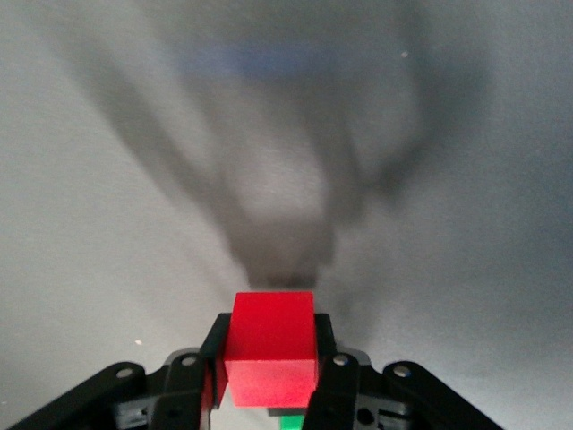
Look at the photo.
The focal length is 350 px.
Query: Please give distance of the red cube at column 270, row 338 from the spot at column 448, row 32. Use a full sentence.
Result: The red cube at column 270, row 338 and the spot at column 448, row 32 are 12.3 centimetres apart.
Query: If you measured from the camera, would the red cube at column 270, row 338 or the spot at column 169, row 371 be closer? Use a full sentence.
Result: Depth-wise, of the red cube at column 270, row 338 and the spot at column 169, row 371, the nearer is the spot at column 169, row 371.
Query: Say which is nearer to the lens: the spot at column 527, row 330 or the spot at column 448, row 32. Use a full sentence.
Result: In the depth comparison of the spot at column 527, row 330 and the spot at column 448, row 32, the closer one is the spot at column 448, row 32.
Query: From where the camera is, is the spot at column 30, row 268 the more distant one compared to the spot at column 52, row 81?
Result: yes
